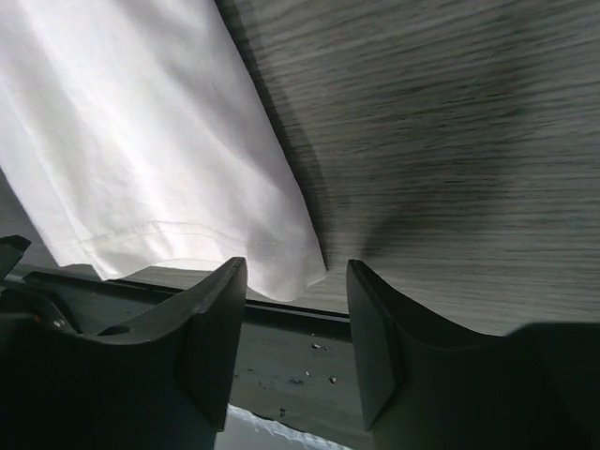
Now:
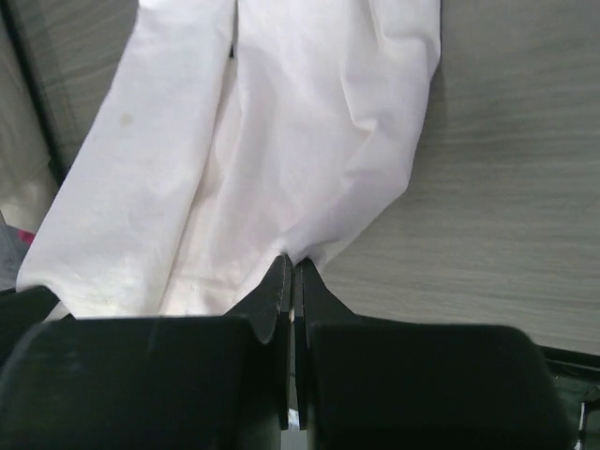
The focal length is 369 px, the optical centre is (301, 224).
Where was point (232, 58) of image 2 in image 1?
out of view
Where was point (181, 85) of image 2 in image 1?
out of view
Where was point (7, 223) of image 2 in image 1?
out of view
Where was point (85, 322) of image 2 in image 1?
on the gripper
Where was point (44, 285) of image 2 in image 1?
out of view
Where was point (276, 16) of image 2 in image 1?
out of view
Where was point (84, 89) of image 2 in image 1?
out of view
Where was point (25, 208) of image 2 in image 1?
out of view
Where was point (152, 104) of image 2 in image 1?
out of view
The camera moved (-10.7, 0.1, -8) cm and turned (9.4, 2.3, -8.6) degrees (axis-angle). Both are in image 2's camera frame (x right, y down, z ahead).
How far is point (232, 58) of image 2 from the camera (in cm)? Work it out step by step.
Match in image 1: out of view, so can't triangulate
Depth by eye: about 24.7 cm
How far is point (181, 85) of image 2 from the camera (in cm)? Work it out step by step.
Match in image 1: out of view, so can't triangulate
Depth by eye: about 24.8 cm
